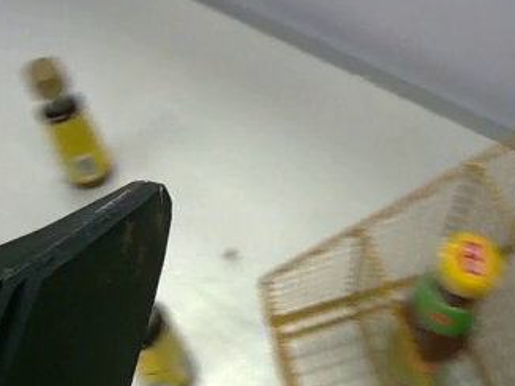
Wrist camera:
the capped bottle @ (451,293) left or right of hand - Right.
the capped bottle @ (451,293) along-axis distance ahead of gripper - 6 cm.
